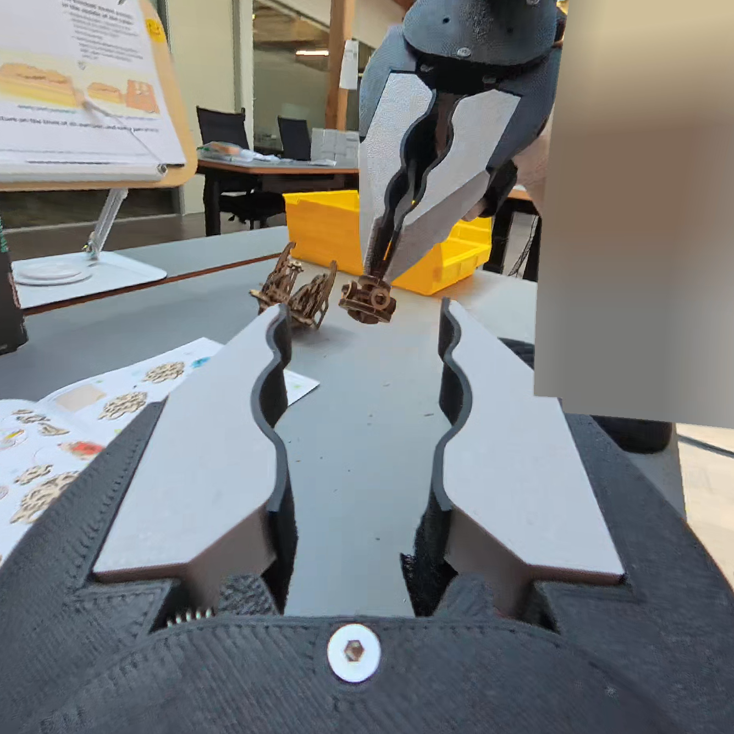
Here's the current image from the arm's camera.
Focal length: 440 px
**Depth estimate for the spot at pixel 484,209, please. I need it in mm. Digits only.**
271

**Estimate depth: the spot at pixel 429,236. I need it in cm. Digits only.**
19.1

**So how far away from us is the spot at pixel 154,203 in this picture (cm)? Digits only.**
465.8

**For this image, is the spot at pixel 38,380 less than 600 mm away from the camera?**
yep

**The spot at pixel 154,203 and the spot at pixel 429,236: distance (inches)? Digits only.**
209.1

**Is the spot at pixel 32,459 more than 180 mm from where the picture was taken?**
yep

